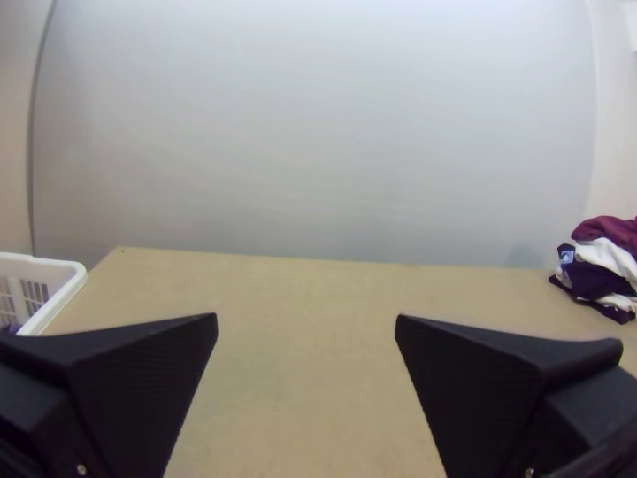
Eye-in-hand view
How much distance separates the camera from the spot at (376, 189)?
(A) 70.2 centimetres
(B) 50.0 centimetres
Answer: (A)
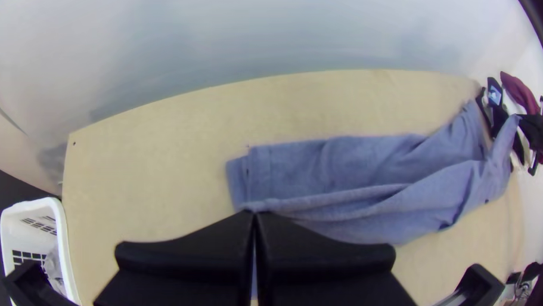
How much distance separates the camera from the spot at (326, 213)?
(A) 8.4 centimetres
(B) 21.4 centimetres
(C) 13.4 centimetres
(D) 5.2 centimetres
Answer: (B)
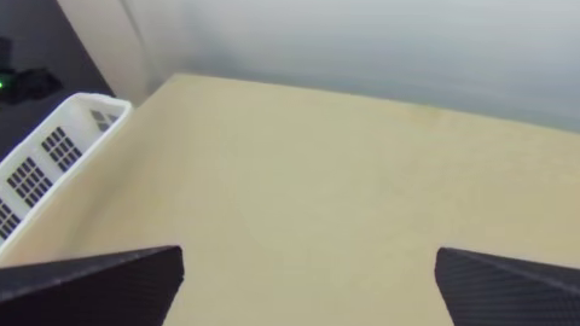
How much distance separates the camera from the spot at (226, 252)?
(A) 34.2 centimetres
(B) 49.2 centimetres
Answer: (B)
